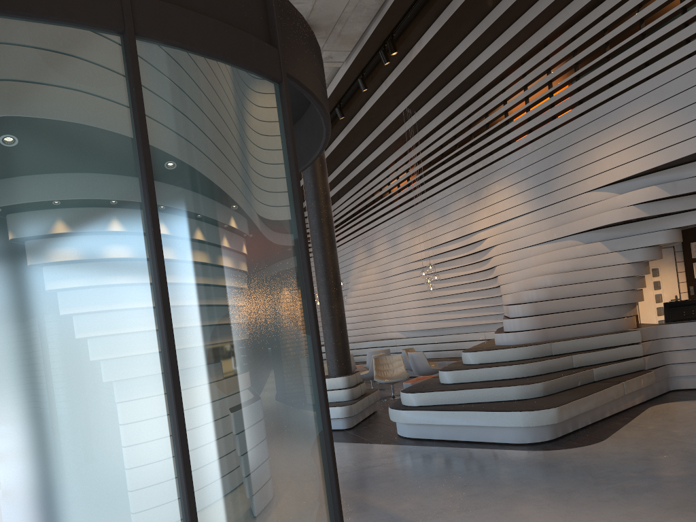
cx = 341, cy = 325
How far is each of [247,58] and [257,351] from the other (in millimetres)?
977

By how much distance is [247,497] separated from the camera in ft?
6.05

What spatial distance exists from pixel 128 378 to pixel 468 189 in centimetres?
1055

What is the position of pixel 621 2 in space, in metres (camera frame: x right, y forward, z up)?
(3.53, 7.54, 4.07)

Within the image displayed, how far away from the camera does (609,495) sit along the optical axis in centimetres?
436

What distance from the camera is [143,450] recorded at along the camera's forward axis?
1643 millimetres

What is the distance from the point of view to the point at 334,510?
217 centimetres

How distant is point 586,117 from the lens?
8.24 m

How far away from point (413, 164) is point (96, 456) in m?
12.9

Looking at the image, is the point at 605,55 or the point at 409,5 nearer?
the point at 605,55

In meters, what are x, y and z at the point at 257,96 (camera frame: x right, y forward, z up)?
(-0.29, 2.05, 0.78)

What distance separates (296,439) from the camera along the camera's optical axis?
2034mm

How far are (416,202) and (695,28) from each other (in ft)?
24.1

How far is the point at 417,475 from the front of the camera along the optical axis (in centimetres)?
556

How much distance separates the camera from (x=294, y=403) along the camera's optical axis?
6.71ft

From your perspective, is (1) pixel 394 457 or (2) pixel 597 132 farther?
(2) pixel 597 132

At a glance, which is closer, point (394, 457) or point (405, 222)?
point (394, 457)

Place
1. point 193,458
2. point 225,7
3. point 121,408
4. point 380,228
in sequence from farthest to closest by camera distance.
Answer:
1. point 380,228
2. point 225,7
3. point 193,458
4. point 121,408

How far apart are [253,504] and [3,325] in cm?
88

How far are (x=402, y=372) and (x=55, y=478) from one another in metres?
9.90

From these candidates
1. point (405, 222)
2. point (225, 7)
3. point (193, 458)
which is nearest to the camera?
point (193, 458)

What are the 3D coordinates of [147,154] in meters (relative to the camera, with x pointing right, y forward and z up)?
(-0.54, 1.69, 0.48)

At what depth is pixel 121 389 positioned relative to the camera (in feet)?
5.31
